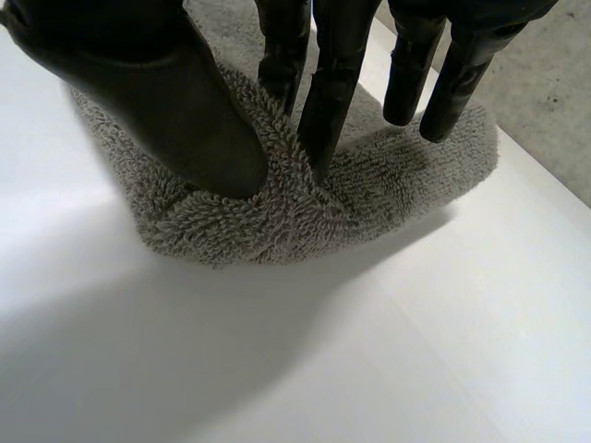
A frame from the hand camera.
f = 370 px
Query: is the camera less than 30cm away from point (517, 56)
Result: No.
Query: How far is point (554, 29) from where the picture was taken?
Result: Roughly 52.1cm.
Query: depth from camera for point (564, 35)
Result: About 51.4cm.
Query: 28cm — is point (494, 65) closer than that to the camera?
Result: No.
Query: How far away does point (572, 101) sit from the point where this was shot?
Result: Maybe 52.2cm.
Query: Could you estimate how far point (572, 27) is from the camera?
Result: The depth is 50.7cm.
